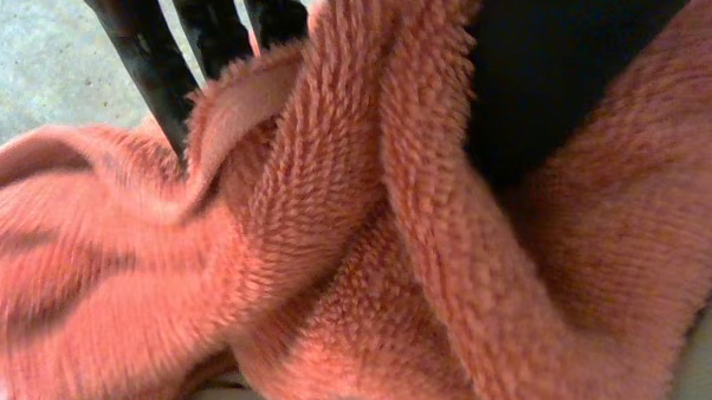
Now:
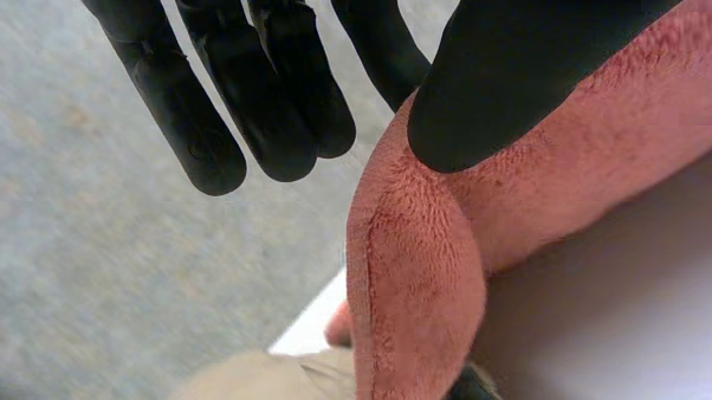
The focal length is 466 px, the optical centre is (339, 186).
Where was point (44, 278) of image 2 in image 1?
[38, 95]
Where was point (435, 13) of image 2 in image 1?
out of view
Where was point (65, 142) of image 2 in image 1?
out of view
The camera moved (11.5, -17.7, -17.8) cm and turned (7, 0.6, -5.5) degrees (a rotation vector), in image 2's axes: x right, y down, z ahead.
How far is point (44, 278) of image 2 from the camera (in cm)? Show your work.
Match in image 1: (38, 95)
Lens distortion: small
Without the rotation = (38, 95) rotated by (-7, -0.6, 5.5) degrees = (44, 124)
Shift in y = 124 − 278 = -154 px
Pixels from centre = 124 − 186 = -62 px
Depth = (focal length × move down − pixels from centre × move ahead) / shift = (466 × (-17.7) − (-62) × (-17.8)) / (-154) = (-8248.2 − 1103.6) / (-154) = -9351.8 / (-154) = 60.7 cm
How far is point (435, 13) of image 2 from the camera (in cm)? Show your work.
Match in image 1: out of view, so can't triangulate
Estimated depth ≈ 73.5 cm
